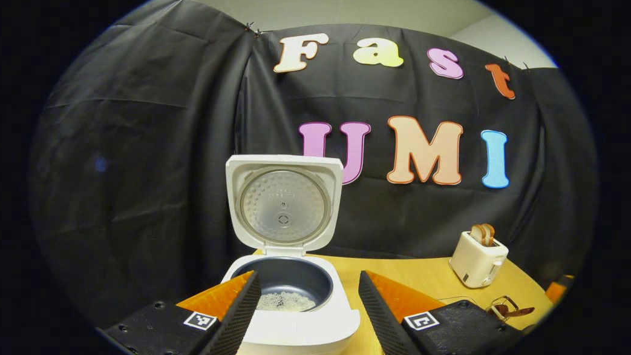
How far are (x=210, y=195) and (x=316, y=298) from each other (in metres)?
0.567

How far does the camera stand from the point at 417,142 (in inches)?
25.92

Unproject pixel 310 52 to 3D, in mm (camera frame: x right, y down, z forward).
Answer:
(-21, -700, 766)

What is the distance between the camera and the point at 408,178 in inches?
27.08

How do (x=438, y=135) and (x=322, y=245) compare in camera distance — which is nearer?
(x=322, y=245)

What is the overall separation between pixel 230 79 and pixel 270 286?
90.9 centimetres

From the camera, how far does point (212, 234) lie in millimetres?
667

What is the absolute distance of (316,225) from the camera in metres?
0.397

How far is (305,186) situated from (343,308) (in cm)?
25.8

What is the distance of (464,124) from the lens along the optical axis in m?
0.591

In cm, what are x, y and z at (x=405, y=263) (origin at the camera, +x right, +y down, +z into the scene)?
(33.8, 35.7, 59.8)

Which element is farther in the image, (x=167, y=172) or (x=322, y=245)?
(x=167, y=172)

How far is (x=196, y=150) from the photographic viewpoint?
601mm

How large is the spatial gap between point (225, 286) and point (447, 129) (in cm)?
83.5

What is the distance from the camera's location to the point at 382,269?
1.872 feet

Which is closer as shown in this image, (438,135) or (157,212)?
(157,212)

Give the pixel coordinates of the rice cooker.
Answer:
(293, 320)

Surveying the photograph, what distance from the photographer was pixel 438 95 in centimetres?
60.9
